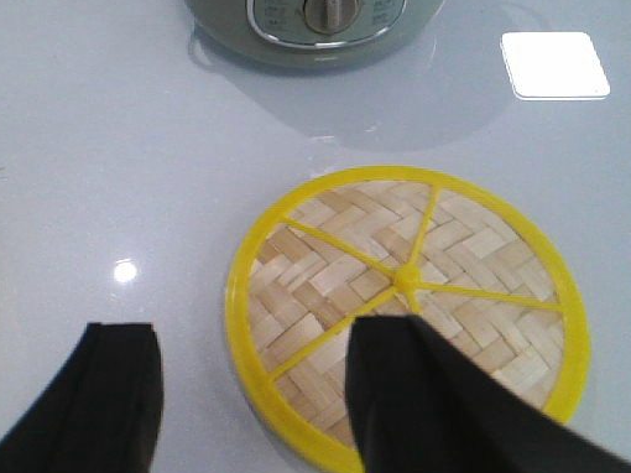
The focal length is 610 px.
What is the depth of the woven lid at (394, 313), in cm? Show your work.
Physical size ≈ 21.9 cm
Opposite edges: (235, 363), (562, 261)
Apparent size = √((562 - 235)² + (363 - 261)²) = 343 px
Depth = focal length · physical size / apparent size = 610 · 21.9 / 343 = 38.9 cm
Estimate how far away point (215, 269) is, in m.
0.427
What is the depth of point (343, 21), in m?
0.459
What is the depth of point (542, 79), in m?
0.519
